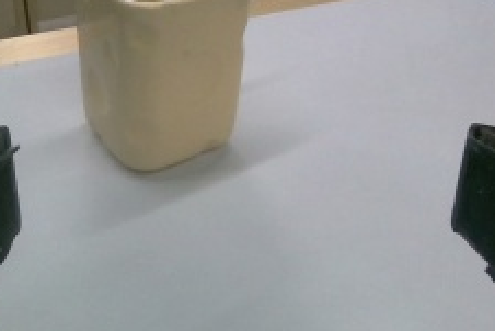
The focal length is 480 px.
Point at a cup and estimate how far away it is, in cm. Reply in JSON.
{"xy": [160, 47], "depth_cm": 23.7}
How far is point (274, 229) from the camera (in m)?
0.256
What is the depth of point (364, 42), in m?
0.472
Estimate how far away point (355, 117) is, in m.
0.355
